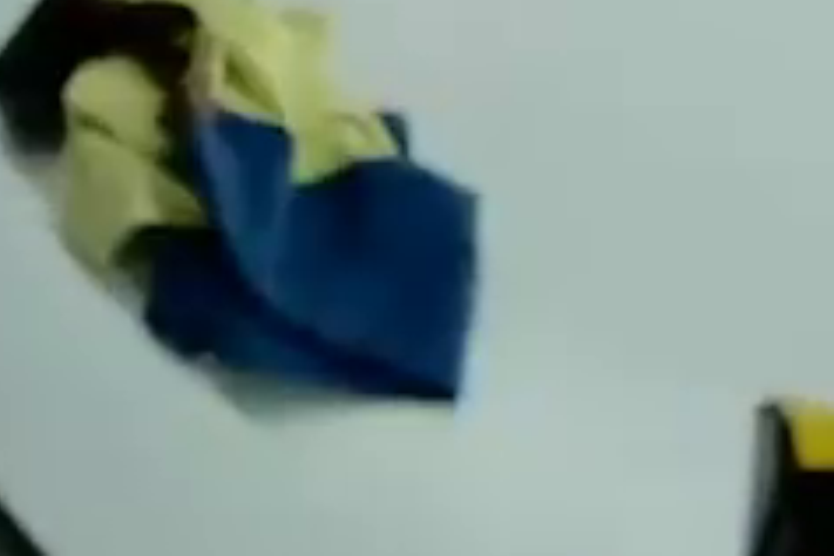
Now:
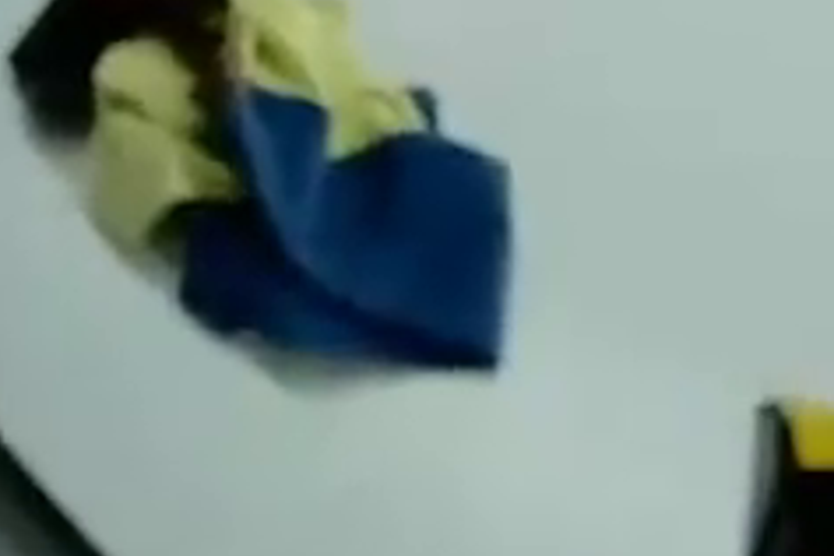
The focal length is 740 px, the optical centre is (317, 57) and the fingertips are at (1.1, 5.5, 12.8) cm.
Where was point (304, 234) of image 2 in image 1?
[268, 261]
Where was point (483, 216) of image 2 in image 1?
[452, 245]
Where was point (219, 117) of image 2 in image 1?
[184, 142]
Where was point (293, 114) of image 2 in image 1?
[260, 138]
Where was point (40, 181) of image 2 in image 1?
[14, 197]
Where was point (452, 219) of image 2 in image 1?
[419, 248]
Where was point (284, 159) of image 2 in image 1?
[249, 184]
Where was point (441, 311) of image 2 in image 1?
[405, 342]
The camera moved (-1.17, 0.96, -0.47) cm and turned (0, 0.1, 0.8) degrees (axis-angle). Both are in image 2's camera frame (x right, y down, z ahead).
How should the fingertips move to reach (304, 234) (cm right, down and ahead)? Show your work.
Same point in image 1: (268, 261)
Lens distortion: small
Corrected for the turn = (268, 261) rotated by (0, -0.1, -0.8) degrees = (270, 262)
Disparity in x = 270 - 304 = -34 px
Pixels from centre = 270 - 317 = -47 px
Depth = (focal length * move right - pixels from centre * move ahead) / disparity = (740 * (-1.17) - (-47) * (-0.47)) / (-34) = (-865.8 - 22.09) / (-34) = -887.89 / (-34) = 26.1 cm
Right of the camera = (x - centre x) * depth / focal length = (304 - 317) * 26.1 / 740 = -0.5 cm
Down from the camera = (y - centre y) * depth / focal length = (234 - 57) * 26.1 / 740 = 6.2 cm
From the fingertips = (right, down, depth) - fingertips = (-0.5, 6.2, 26.1) - (1.1, 5.5, 12.8) = (-1.6, 0.7, 13.3) cm
Between the fingers? no
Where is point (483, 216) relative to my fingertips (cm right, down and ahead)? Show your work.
Same point in image 1: (452, 245)
Lens distortion: small
Corrected for the turn = (452, 245) rotated by (0, -0.1, -0.8) degrees = (453, 243)
Disparity in x = 453 - 483 = -30 px
Pixels from centre = 453 - 317 = 136 px
Depth = (focal length * move right - pixels from centre * move ahead) / disparity = (740 * (-1.17) - 136 * (-0.47)) / (-30) = (-865.8 - (-63.92)) / (-30) = -801.88 / (-30) = 26.7 cm
Right of the camera ~ 6.2 cm
Down from the camera ~ 5.9 cm
From the fingertips = (right, down, depth) - fingertips = (6.2, 5.9, 26.7) - (1.1, 5.5, 12.8) = (5.1, 0.4, 13.9) cm
Between the fingers? no
